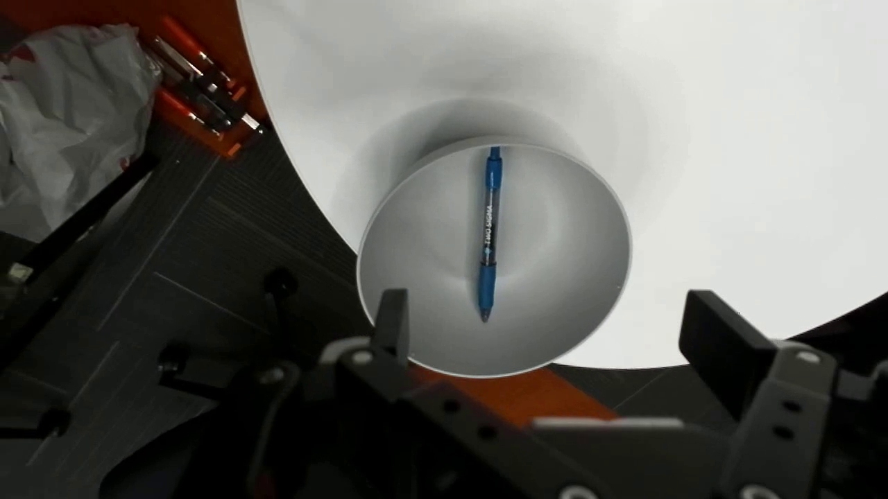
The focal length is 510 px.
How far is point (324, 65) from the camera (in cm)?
30.2
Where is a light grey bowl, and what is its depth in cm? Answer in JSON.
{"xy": [565, 247], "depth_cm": 37.1}
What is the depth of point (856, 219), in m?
0.404
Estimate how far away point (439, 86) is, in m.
0.317
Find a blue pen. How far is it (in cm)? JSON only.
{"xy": [494, 161], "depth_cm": 33.5}
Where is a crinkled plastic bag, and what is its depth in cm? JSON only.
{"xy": [78, 73], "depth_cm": 79.0}
